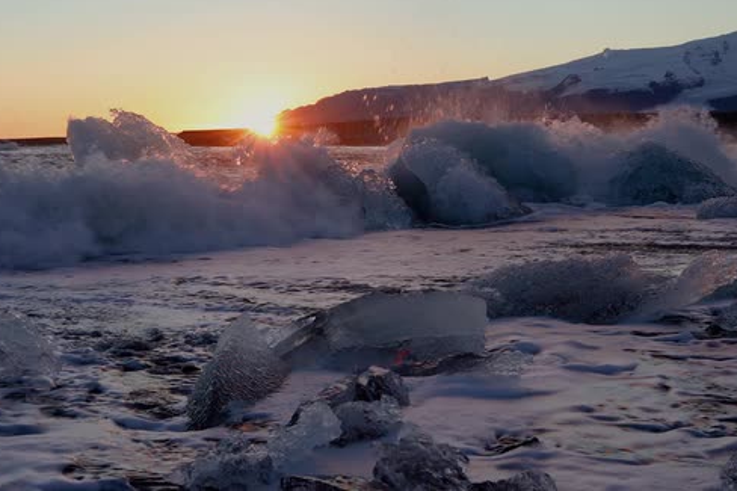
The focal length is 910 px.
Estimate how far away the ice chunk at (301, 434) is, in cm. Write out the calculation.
Opposite edges: (270, 456), (335, 413)
True size ≈ 21.0 cm
Size in pixels = √((335 - 270)² + (456 - 413)²) = 78 px
Depth = focal length × true size / size in pixels = 910 × 21.0 / 78 = 245.0 cm
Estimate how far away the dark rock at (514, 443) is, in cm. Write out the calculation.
Opposite edges: (484, 450), (534, 435)
True size ≈ 14.4 cm
Size in pixels = √((534 - 484)² + (450 - 435)²) = 52 px
Depth = focal length × true size / size in pixels = 910 × 14.4 / 52 = 252.0 cm
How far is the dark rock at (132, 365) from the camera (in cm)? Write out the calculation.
Opposite edges: (119, 366), (147, 364)
True size ≈ 11.1 cm
Size in pixels = √((147 - 119)² + (366 - 364)²) = 28 px
Depth = focal length × true size / size in pixels = 910 × 11.1 / 28 = 360.8 cm
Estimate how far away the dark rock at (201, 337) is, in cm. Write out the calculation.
Opposite edges: (184, 340), (219, 337)
True size ≈ 15.9 cm
Size in pixels = √((219 - 184)² + (340 - 337)²) = 35 px
Depth = focal length × true size / size in pixels = 910 × 15.9 / 35 = 413.4 cm
